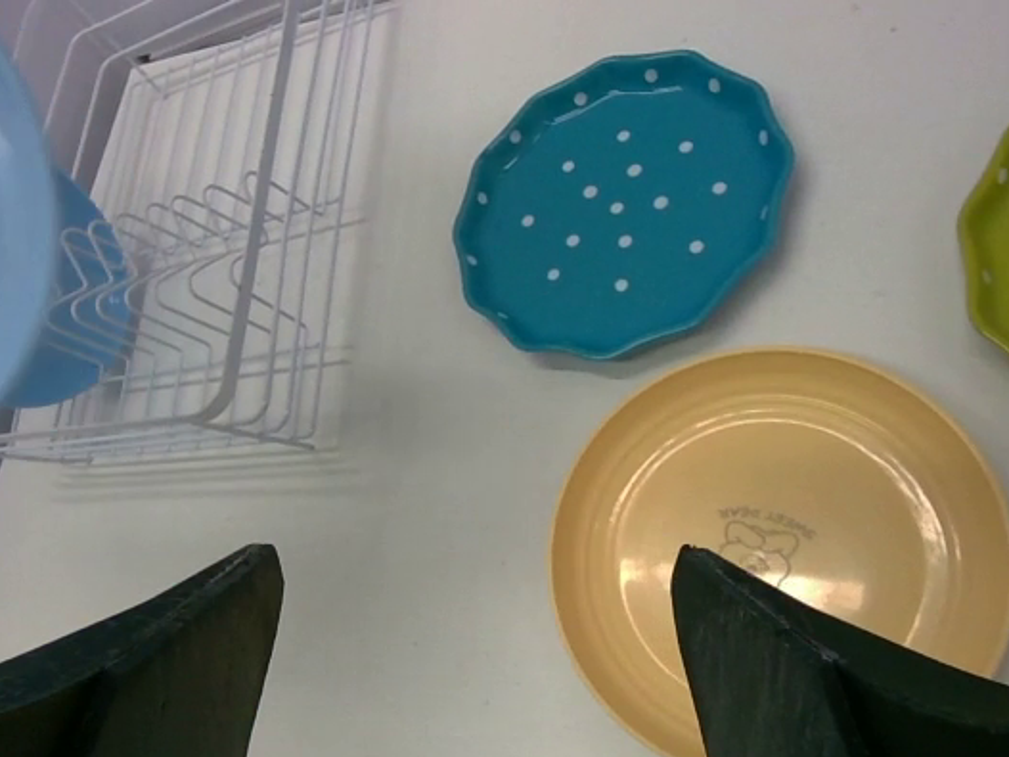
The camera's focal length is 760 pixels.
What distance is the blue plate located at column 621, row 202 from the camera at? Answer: Somewhere near 0.438m.
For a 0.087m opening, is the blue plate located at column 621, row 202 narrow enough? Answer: No.
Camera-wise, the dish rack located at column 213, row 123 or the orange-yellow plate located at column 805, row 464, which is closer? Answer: Closer: the orange-yellow plate
